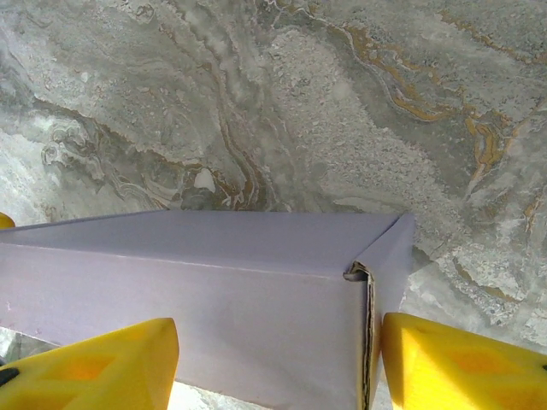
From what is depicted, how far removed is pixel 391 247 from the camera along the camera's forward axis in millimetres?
116

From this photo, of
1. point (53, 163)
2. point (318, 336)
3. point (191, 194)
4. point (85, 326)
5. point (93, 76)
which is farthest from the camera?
point (53, 163)

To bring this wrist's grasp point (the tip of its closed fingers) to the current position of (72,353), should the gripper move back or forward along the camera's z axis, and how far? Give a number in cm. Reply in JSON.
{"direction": "back", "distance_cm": 2.2}

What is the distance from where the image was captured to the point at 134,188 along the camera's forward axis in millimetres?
309

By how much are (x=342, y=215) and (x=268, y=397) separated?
135mm

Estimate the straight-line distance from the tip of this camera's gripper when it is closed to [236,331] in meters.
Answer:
0.013

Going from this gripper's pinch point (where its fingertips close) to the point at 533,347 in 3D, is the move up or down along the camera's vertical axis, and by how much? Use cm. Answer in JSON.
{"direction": "down", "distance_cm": 4.4}

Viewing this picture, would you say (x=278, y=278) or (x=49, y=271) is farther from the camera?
(x=49, y=271)

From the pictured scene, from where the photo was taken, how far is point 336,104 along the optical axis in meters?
0.223

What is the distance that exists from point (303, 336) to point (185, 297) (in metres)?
0.040

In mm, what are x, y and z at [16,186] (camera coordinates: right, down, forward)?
(-308, -22, 394)

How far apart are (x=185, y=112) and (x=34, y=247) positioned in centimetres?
17.0

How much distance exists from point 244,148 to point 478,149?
6.12 inches

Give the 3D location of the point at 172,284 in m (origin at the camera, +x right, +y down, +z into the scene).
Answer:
(-0.033, 0.025, 0.106)

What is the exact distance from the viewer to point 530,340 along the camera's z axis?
0.605 feet

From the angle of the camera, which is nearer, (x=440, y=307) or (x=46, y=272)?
(x=46, y=272)

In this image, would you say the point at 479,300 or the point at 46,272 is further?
the point at 479,300

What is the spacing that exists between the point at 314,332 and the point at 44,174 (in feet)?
1.294

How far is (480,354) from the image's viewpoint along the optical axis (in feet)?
0.231

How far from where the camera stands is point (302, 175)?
9.34 inches

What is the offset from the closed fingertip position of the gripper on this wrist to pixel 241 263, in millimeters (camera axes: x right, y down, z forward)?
(-11, -19, 3)

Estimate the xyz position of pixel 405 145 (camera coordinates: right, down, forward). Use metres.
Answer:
(0.081, -0.037, 0.206)

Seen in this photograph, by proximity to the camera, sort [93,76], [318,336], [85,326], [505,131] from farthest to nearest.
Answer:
[93,76], [505,131], [85,326], [318,336]

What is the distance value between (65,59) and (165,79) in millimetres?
141

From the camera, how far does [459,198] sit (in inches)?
7.69

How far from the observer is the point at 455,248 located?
0.198 metres

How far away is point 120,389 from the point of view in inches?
2.48
